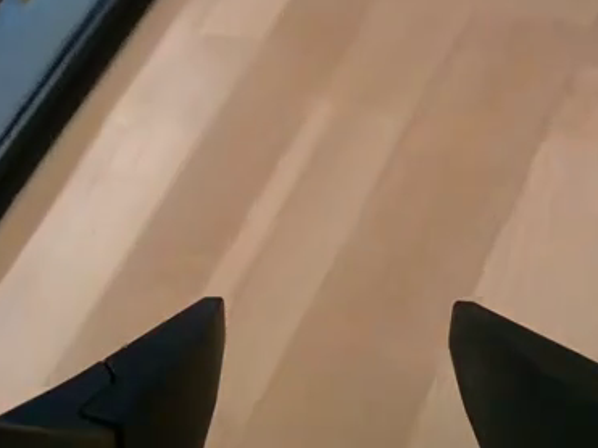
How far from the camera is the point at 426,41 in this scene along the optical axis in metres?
0.220

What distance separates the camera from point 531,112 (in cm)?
18.7

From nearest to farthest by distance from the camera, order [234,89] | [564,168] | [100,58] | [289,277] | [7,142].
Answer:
1. [564,168]
2. [289,277]
3. [234,89]
4. [7,142]
5. [100,58]

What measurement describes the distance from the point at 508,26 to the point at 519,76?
0.026 meters

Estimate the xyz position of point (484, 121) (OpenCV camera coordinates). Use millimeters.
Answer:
(68, -37, 193)

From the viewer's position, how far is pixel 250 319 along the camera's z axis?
0.635 ft

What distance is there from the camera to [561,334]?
15.2cm

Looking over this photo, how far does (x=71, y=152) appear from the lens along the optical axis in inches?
11.14

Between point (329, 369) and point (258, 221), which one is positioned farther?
point (258, 221)

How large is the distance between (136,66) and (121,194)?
0.086 meters

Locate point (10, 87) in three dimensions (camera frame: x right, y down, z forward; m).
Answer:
(-1.175, -0.554, 2.090)

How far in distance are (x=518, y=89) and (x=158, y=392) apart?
0.175 metres

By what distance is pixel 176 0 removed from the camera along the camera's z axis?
308mm

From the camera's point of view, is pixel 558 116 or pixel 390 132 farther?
pixel 390 132

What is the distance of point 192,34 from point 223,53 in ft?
0.103

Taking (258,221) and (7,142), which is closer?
(258,221)

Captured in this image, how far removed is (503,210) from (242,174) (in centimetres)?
10.7

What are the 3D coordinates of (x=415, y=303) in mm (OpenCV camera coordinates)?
(38, 26, 172)

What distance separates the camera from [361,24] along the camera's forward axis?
0.239 m

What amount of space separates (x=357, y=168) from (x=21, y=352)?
17.0cm

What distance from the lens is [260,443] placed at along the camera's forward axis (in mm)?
171

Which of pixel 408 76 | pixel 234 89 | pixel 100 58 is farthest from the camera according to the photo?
pixel 100 58

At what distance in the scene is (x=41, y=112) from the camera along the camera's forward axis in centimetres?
28.8
